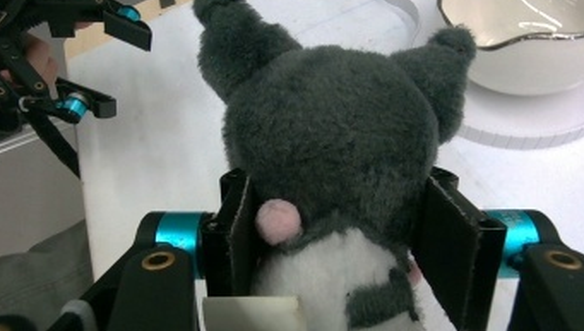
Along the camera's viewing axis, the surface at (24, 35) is 315 mm out.
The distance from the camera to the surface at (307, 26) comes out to 402 mm.
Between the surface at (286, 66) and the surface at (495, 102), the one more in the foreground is the surface at (286, 66).
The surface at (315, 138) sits 70 mm from the camera.
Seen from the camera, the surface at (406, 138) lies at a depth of 74 mm.
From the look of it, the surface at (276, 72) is 78 mm from the camera.
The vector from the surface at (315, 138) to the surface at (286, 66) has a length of 19 mm.
